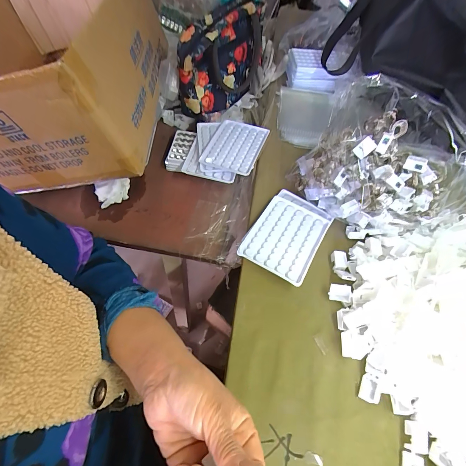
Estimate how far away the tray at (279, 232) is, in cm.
42.1
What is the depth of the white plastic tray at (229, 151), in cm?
52.6
